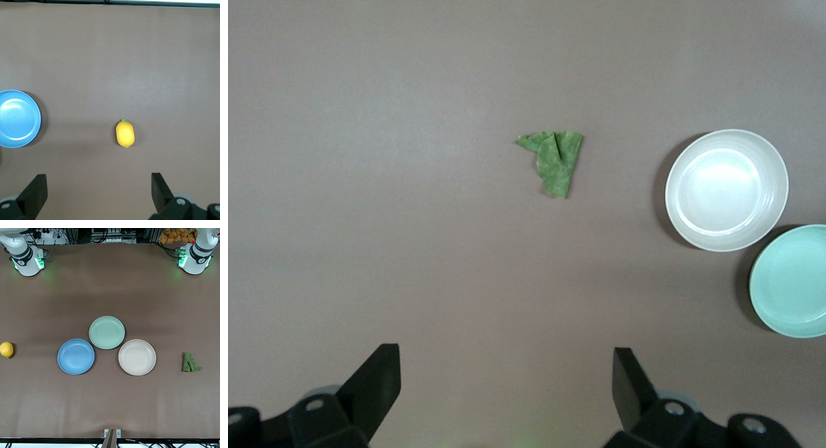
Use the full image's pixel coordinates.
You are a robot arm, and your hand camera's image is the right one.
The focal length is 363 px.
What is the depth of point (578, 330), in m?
0.647
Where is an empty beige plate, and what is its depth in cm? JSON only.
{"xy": [726, 190], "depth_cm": 59.7}
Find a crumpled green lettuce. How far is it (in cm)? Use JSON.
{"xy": [554, 160], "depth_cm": 59.3}
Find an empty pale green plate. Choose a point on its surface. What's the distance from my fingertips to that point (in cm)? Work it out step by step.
Where the fingertips would meet: pixel (507, 364), depth ≈ 16.4 cm
Empty pale green plate: pixel (791, 280), depth ≈ 61.9 cm
Forward = object depth - fingertip depth = 61.9 - 16.4 = 45.5 cm
Right of the fingertips ≈ 46.1 cm
Down from the fingertips ≈ 2.8 cm
Straight-line distance = √(forward² + right² + down²) = √(45.5² + 46.1² + 2.8²) = 64.8 cm
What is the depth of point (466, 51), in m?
0.577
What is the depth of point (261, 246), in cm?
63.1
